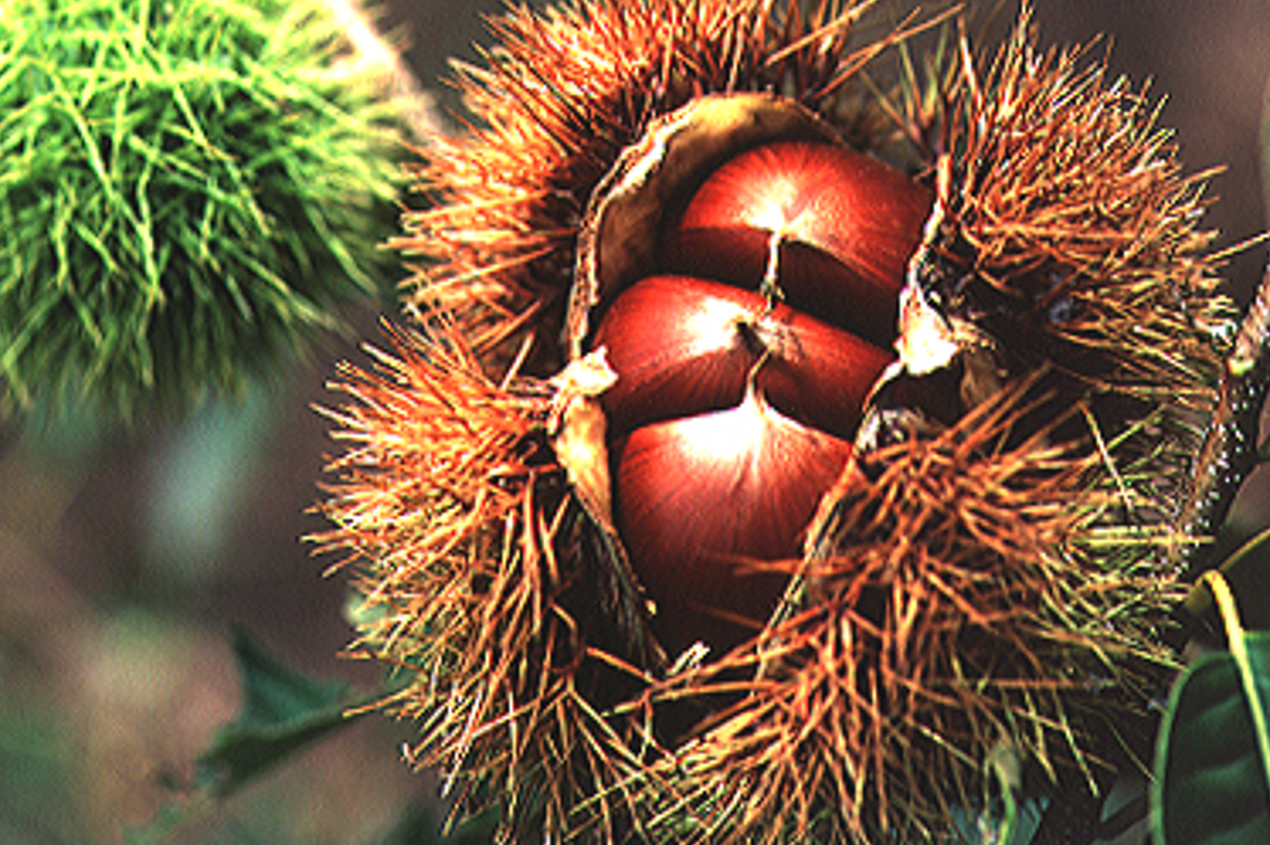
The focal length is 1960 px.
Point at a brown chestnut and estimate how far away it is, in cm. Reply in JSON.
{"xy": [724, 354], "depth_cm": 16.9}
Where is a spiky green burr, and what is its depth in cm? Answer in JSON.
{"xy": [76, 120], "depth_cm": 19.8}
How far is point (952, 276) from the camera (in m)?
0.171
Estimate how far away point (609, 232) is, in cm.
18.1
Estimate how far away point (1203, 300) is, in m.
0.169
